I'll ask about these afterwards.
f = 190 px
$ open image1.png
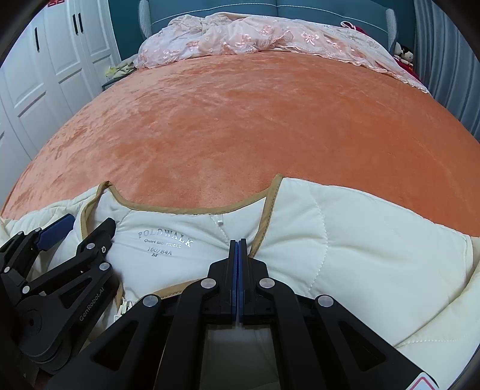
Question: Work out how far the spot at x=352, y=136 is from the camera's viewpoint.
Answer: Roughly 16.8 cm from the viewpoint.

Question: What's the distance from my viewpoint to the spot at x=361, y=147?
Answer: Depth: 15.5 cm.

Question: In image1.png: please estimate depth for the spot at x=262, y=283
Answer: Looks like 7.6 cm.

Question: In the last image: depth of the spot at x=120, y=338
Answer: 4.2 cm or so.

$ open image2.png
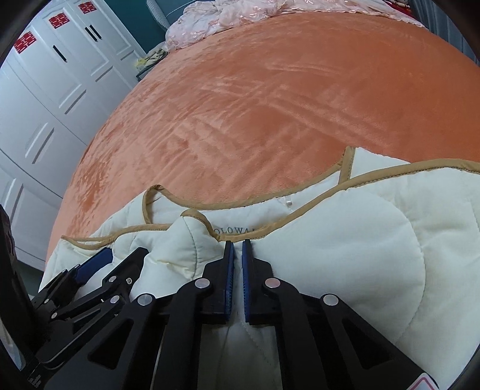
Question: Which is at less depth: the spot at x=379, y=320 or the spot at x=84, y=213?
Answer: The spot at x=379, y=320 sits closer.

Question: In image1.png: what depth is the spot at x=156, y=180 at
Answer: About 14.4 cm from the camera.

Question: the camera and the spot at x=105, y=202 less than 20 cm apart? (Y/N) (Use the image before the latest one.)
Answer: Y

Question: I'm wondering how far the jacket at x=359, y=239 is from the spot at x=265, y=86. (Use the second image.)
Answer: About 21.7 cm, straight-line.

